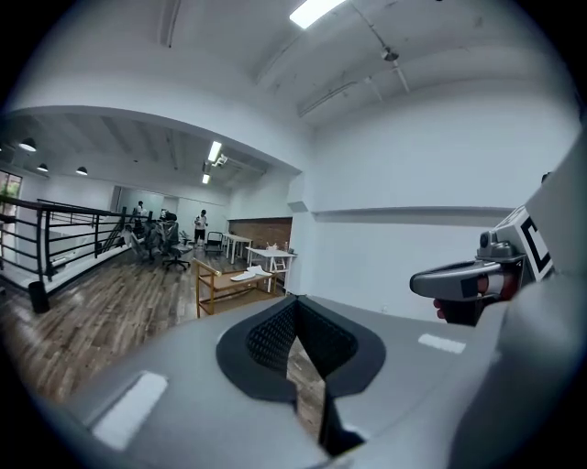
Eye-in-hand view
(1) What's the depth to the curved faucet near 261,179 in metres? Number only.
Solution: Curved faucet not found
